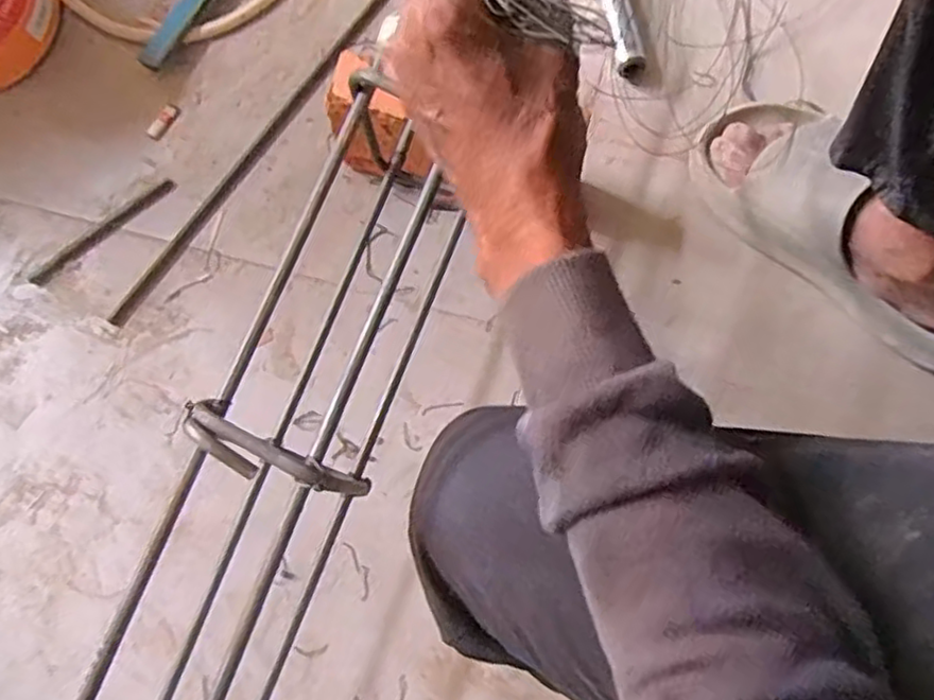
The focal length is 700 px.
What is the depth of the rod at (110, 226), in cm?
60.1
